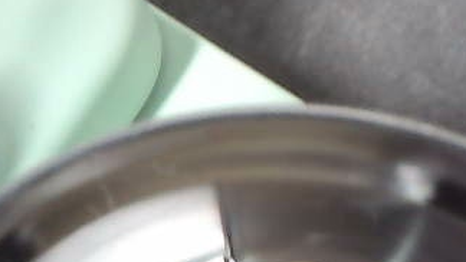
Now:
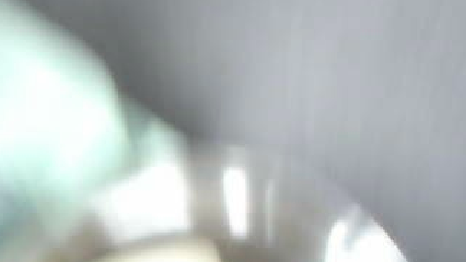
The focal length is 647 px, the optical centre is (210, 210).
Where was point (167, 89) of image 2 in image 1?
out of view
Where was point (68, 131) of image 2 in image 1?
[40, 26]
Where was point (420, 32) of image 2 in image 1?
out of view
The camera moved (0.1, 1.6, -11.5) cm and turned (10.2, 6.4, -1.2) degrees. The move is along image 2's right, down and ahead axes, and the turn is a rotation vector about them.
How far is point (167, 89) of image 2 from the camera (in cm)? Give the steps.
In image 1: out of view, so can't triangulate
Depth ≈ 38.9 cm
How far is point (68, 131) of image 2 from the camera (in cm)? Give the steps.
In image 1: (40, 26)
Lens distortion: small
Corrected for the turn = (40, 26) rotated by (-10.2, -6.4, 1.2) degrees = (-30, 137)
Shift in x = -30 - 68 = -98 px
Pixels from centre = -30 - 210 = -240 px
Depth = (focal length × move right - pixels from centre × move ahead) / shift = (647 × 0.1 - (-240) × (-11.5)) / (-98) = (64.7 - 2760) / (-98) = -2695.3 / (-98) = 27.5 cm
